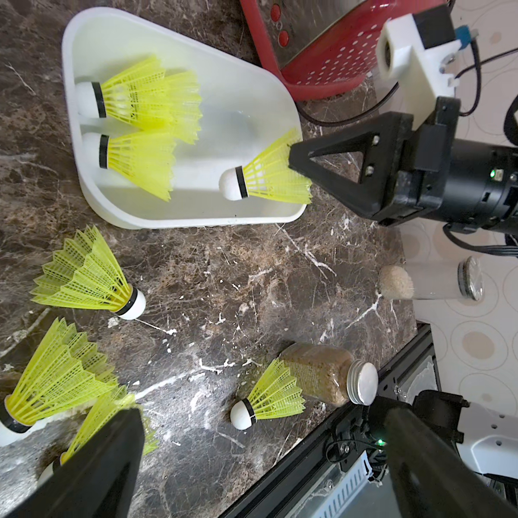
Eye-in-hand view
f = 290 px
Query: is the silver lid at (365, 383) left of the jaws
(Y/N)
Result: N
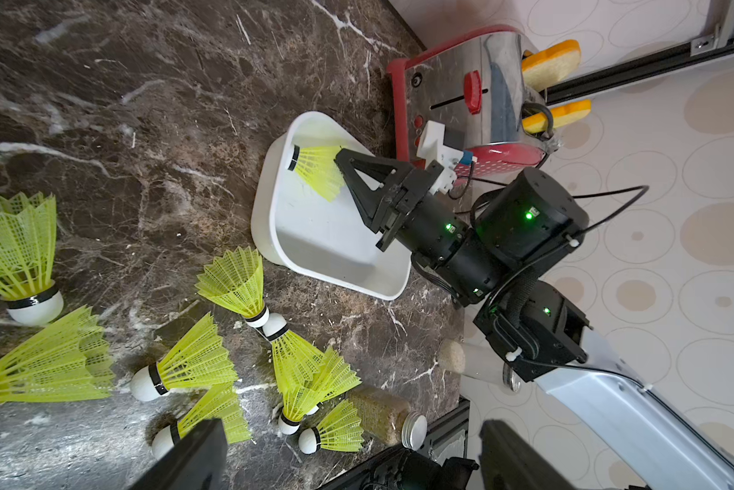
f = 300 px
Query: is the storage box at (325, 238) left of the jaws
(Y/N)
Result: Y
